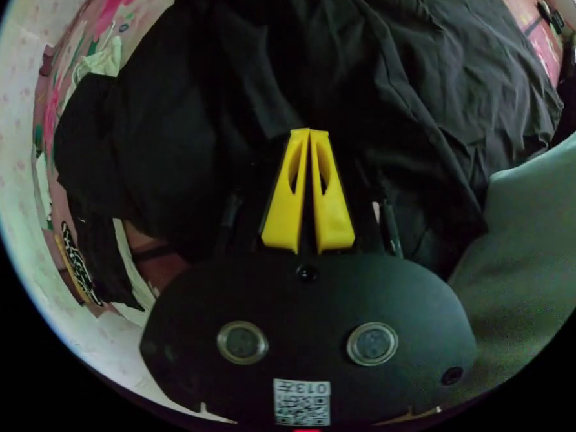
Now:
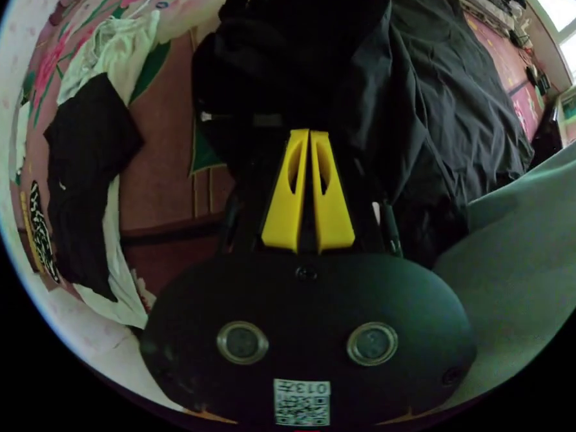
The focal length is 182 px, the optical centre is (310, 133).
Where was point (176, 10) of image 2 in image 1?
[135, 28]
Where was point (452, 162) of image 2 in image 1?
[465, 134]
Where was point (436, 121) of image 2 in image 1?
[436, 81]
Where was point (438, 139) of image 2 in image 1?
[441, 105]
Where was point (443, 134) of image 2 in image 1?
[449, 98]
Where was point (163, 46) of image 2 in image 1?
[128, 68]
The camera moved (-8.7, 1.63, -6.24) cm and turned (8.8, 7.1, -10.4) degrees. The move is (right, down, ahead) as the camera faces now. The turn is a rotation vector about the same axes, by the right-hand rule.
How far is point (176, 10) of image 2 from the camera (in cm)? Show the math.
Match in image 1: (135, 28)
Lens distortion: too large to triangulate
Depth by eye ~ 35.8 cm
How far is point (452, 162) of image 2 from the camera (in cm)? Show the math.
Match in image 1: (465, 134)
Lens distortion: too large to triangulate
Depth by eye ~ 28.9 cm
